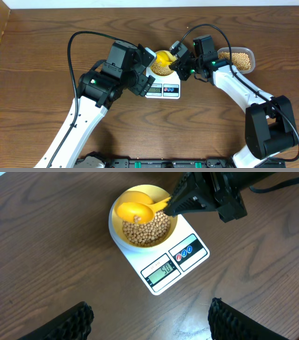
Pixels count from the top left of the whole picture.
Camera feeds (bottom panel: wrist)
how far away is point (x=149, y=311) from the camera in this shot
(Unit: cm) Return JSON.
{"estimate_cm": 32.2}
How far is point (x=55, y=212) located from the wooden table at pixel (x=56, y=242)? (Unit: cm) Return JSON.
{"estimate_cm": 7.4}
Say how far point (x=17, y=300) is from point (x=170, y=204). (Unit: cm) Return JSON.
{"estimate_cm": 38.3}
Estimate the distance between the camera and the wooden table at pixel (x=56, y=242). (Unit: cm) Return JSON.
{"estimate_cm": 35.1}
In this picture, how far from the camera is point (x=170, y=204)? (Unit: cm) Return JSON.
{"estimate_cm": 22.3}
